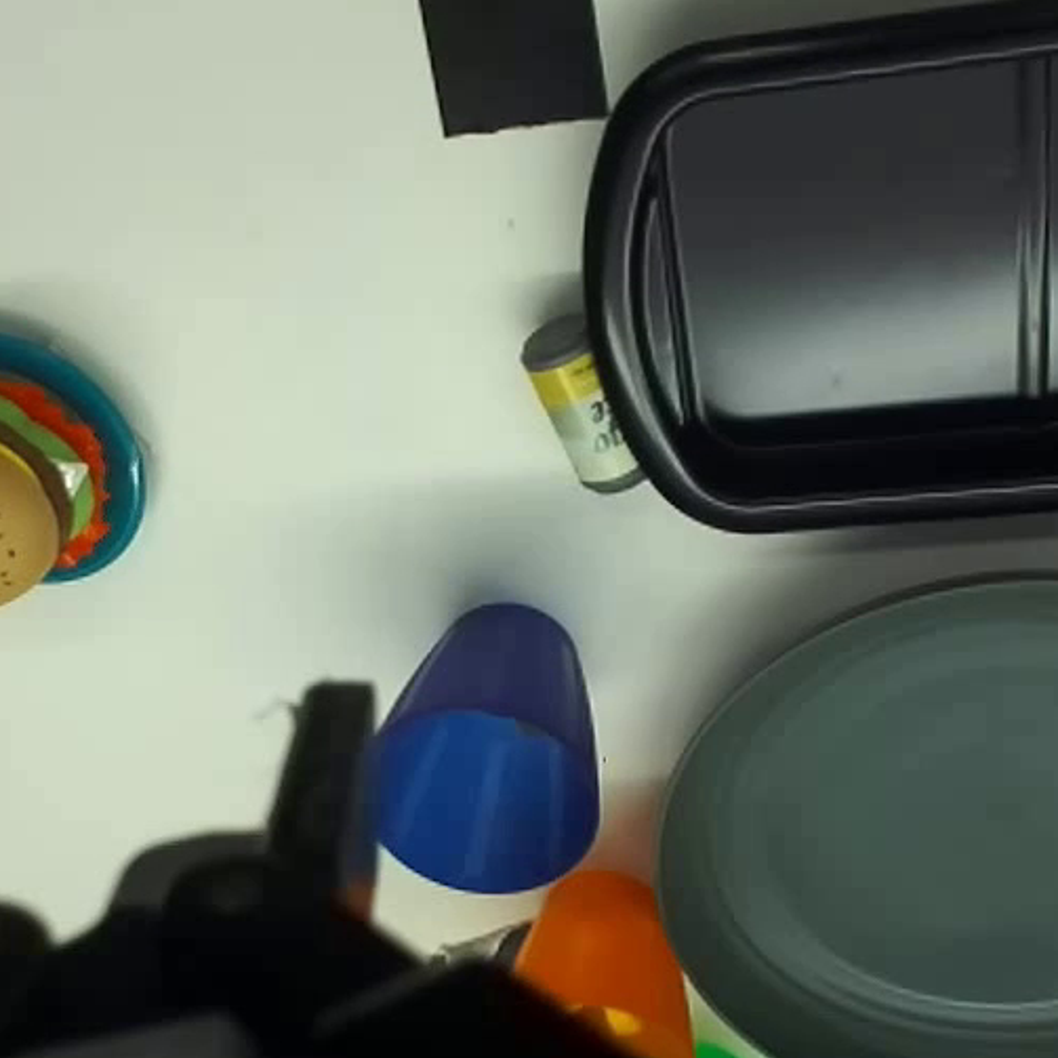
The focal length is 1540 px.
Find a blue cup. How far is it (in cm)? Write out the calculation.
Pixel: (486, 695)
Opposite edges: (468, 613), (496, 892)
Apparent size = √((496 - 468)² + (892 - 613)²) = 280 px
Real size ≈ 9.5 cm
Depth = focal length · real size / apparent size = 1540 · 9.5 / 280 = 52.2 cm
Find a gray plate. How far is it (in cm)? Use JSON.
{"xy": [953, 930], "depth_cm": 59.3}
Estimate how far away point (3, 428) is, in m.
0.504
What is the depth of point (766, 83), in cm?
42.2
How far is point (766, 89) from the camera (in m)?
0.426
